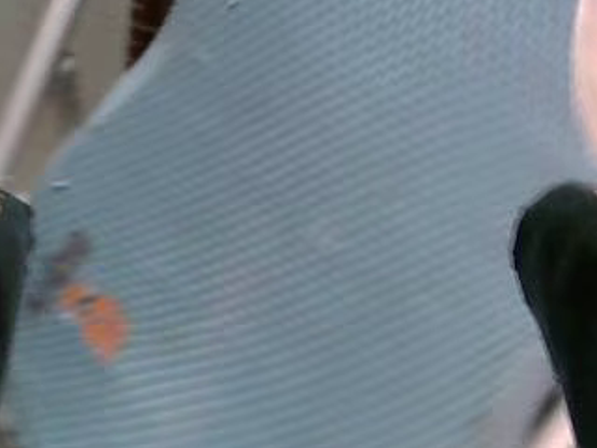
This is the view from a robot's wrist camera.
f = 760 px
Depth of pixel (47, 299) from the viewer? (in cm) Format: JSON -> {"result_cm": 37.3}
Tell me how far into the scene pixel (390, 60) sits, measured from the camera. (in cm) Format: JSON -> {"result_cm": 32.4}
Depth estimate for pixel (183, 430), please. (in cm) Format: JSON -> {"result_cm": 35.7}
Tell me how much more distant pixel (262, 370) is than pixel (588, 344). (in cm) Format: JSON -> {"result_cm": 26.0}
Depth estimate for pixel (433, 133), please. (in cm) Format: JSON -> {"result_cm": 32.2}
How far do you reckon pixel (390, 60) is from pixel (433, 133)? (in cm) Format: JSON -> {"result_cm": 3.6}
What distance separates pixel (174, 112) from the camera? (in cm) Format: JSON -> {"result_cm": 35.7}
